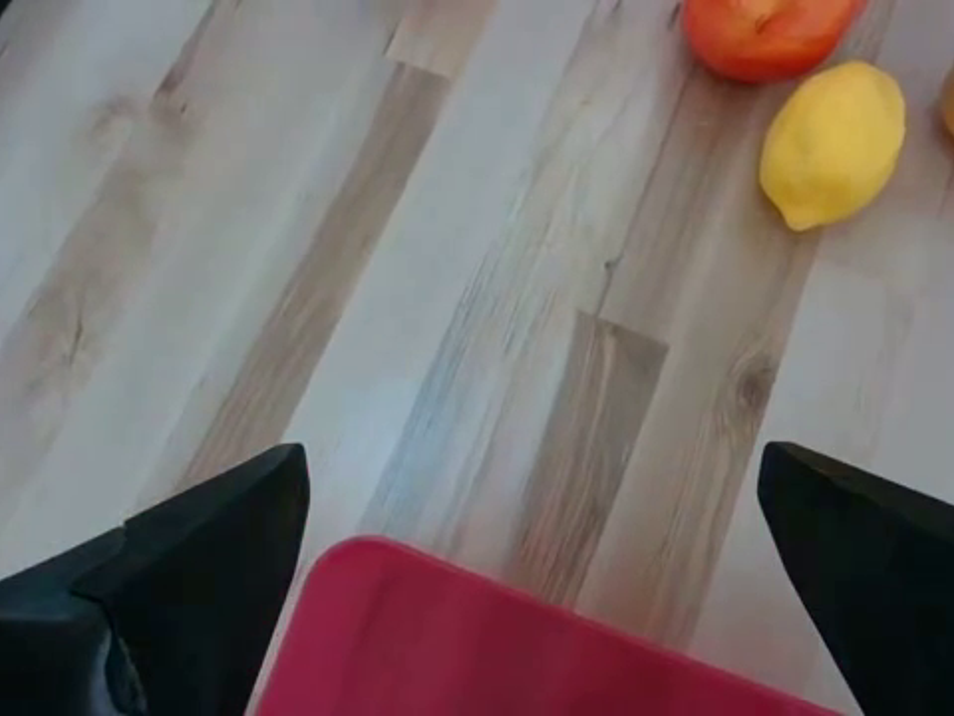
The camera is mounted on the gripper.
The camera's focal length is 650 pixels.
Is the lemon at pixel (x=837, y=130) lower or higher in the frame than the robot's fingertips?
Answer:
In the frame, the lemon at pixel (x=837, y=130) appears higher than the robot's fingertips.
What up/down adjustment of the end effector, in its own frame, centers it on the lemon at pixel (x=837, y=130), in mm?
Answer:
Move the gripper 56 millimetres up.
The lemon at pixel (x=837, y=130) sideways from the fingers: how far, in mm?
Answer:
That's 126 millimetres right.
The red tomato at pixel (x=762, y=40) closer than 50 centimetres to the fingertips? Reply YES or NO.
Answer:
YES.
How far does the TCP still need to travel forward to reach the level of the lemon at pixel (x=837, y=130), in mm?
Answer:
161 millimetres.
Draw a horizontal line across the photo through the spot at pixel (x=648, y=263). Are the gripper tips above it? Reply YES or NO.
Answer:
NO.
